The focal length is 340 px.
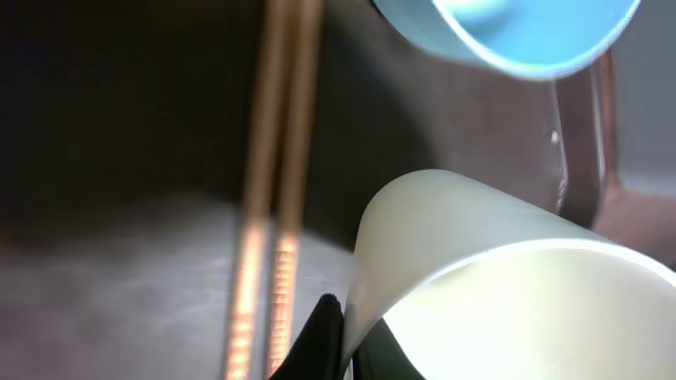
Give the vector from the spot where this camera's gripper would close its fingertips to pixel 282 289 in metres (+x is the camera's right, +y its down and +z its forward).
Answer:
(-0.024, 0.008, 0.050)

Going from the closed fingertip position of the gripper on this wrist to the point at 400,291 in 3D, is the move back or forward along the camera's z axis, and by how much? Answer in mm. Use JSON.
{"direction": "back", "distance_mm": 24}

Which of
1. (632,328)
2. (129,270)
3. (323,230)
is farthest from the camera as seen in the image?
(323,230)

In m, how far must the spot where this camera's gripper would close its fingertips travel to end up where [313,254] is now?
0.055

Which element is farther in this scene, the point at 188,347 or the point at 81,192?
the point at 188,347

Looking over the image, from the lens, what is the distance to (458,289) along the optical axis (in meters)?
0.139

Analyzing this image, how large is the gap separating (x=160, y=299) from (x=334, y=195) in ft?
0.255

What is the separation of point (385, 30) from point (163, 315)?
14.2cm

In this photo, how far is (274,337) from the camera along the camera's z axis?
0.488 feet

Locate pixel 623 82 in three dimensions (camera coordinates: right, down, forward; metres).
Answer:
(0.169, -0.065, 0.203)

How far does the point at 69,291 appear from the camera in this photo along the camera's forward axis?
114mm

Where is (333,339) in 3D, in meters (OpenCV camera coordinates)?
(-0.002, 0.030, 0.069)

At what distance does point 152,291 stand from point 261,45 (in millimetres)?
98

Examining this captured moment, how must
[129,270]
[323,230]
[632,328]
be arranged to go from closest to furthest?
[632,328] → [129,270] → [323,230]

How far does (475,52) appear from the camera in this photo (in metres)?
0.104

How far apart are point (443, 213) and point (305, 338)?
0.169 feet

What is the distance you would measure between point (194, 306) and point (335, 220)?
65mm

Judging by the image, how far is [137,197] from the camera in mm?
117

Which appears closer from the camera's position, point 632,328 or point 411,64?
point 632,328

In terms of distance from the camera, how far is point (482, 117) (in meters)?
0.172

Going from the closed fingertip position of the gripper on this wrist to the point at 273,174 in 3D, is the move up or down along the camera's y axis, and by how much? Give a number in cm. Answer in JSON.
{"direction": "up", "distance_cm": 4.0}

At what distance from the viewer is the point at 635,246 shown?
0.265m

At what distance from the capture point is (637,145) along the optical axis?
0.697 feet

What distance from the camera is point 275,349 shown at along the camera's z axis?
15.0 centimetres

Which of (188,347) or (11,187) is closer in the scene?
(11,187)

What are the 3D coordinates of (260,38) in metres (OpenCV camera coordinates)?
(-0.029, -0.054, 0.122)

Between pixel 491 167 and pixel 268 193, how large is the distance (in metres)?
0.119
